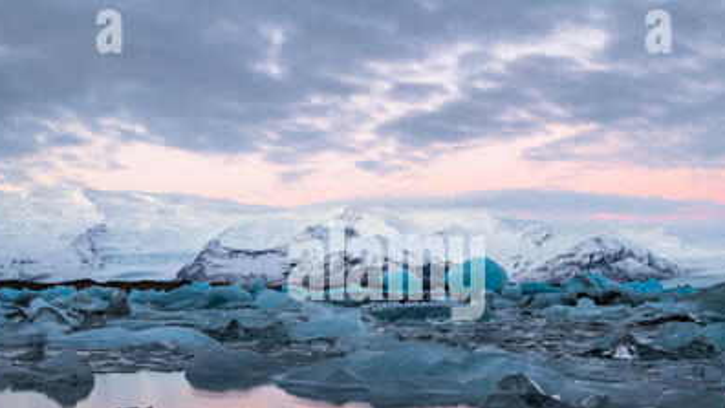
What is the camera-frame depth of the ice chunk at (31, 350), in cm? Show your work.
Edges: (45, 334), (26, 362)
Real size across the line of sight ≈ 29.9 cm
Size in the image = √((45 − 26)² + (362 − 334)²) = 34 px
Focal length ≈ 780 px
Depth = focal length × real size ÷ size in the image = 780 × 29.9 ÷ 34 = 685.9 cm
